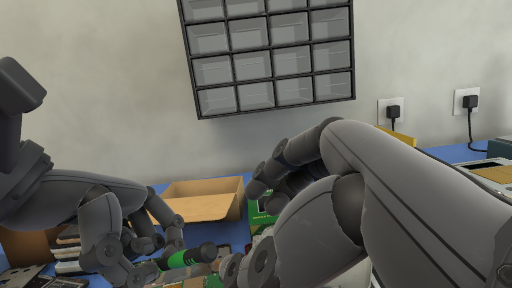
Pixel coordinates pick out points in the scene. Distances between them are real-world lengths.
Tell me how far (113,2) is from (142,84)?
0.23m

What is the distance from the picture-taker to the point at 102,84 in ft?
2.45

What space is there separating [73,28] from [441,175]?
91.3 cm

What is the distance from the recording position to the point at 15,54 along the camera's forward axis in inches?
28.17

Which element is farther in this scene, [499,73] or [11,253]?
[499,73]

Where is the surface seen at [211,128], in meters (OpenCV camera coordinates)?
(-0.140, -0.049, 0.796)

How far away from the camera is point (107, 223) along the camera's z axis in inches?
7.99

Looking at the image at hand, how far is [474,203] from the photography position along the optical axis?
0.189 feet

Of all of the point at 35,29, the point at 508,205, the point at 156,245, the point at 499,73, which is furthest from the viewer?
the point at 499,73

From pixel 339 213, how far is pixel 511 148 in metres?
0.76

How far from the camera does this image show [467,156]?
710 mm

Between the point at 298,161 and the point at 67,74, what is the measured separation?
840mm

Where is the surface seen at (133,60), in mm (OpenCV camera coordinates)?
(-356, -243, 736)

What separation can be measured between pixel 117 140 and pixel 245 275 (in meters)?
0.80

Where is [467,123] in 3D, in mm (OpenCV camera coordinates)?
(700, -68, 839)

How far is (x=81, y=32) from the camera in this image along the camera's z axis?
712mm

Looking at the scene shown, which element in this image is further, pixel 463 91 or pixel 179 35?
pixel 463 91

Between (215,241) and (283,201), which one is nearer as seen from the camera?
(283,201)

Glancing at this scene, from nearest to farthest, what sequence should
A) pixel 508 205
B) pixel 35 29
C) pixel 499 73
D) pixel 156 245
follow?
pixel 508 205, pixel 156 245, pixel 35 29, pixel 499 73

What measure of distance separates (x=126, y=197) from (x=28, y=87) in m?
0.13

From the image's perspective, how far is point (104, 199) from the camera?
0.21 m

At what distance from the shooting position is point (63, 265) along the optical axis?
1.390 ft

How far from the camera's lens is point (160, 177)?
824 mm
